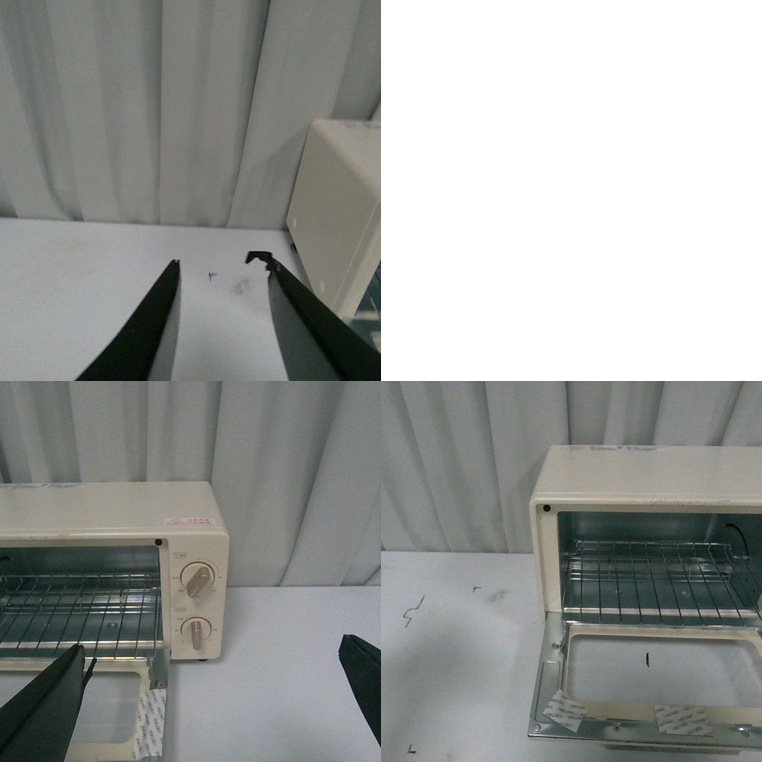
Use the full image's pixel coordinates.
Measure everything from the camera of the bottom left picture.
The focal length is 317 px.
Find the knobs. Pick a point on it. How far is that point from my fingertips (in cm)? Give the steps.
Where the fingertips would meet: pixel (199, 646), depth ~ 10.0 cm
Knobs: pixel (195, 579), depth ~ 33.3 cm
Forward = object depth - fingertip depth = 33.3 - 10.0 = 23.3 cm
Right of the fingertips ~ 1.5 cm
Down from the fingertips ~ -1.8 cm
Total distance = sqrt(forward**2 + right**2 + down**2) = sqrt(23.3**2 + 1.5**2 + (-1.8)**2) = 23.4 cm
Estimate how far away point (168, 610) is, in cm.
36.1
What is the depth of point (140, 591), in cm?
49.4
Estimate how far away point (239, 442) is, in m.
0.44
